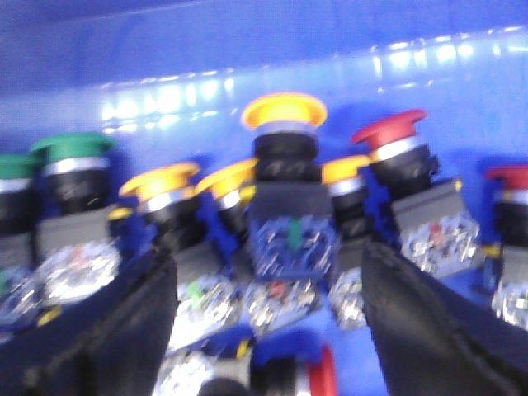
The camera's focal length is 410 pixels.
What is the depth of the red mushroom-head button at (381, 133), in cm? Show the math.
True span ≈ 3.3 cm
Opposite edges: (356, 143), (424, 117)
Apparent span = sqrt((424 - 356)^2 + (143 - 117)^2) = 73 px
Depth = focal length * true span / apparent span = 410 * 3.3 / 73 = 18.5 cm
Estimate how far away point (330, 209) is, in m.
0.16
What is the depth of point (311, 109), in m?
0.17
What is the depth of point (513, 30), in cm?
22.5
